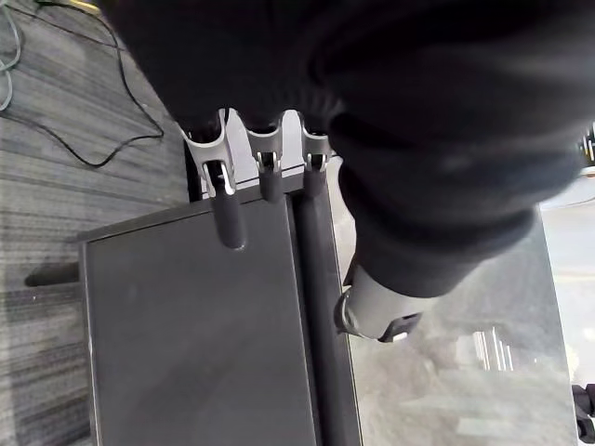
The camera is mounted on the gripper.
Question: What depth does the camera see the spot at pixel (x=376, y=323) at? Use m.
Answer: Maybe 0.109m.

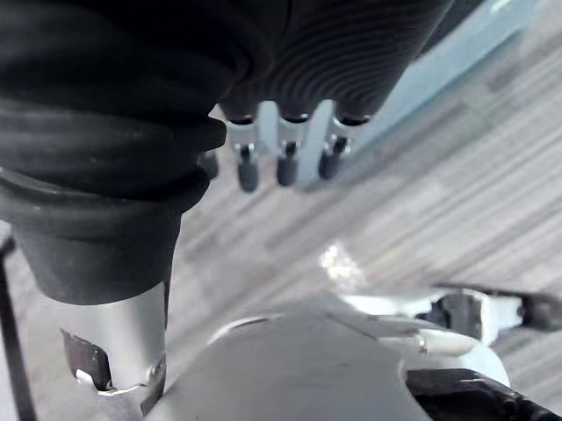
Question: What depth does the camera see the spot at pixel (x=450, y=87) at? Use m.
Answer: Maybe 0.566m.

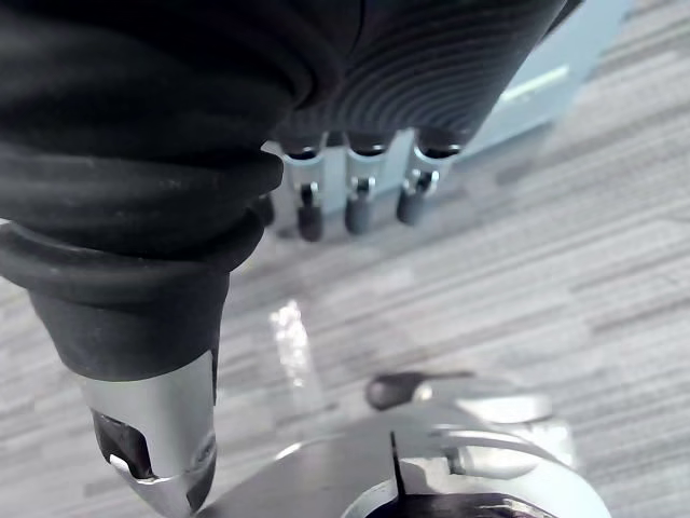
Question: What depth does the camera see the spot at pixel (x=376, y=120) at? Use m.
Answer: Maybe 0.080m.

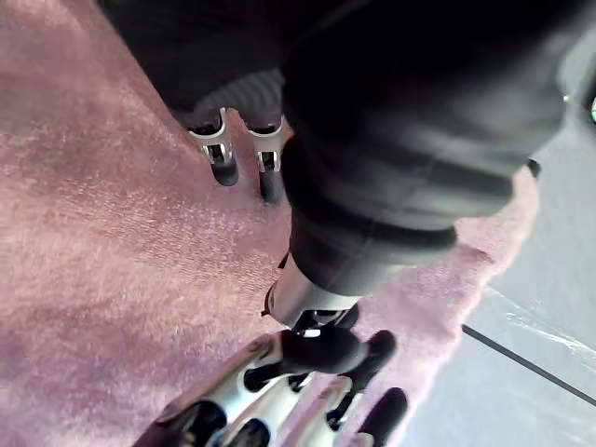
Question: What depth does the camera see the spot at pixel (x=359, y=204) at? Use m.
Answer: Maybe 0.062m.

